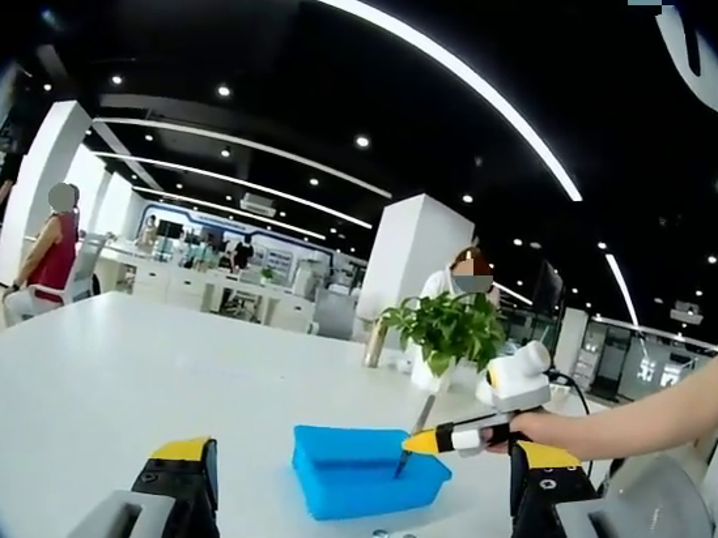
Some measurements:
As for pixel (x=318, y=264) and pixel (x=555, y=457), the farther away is pixel (x=318, y=264).
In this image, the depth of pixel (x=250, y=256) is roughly 4.76 metres.
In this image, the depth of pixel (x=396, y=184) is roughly 3.58 metres.
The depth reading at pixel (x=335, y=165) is 3.55 metres.
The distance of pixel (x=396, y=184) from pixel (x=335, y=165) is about 0.86 metres.
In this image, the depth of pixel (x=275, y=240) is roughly 4.91 metres.
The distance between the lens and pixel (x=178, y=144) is 3.42 metres.
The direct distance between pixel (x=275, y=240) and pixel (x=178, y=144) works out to 2.56 metres.
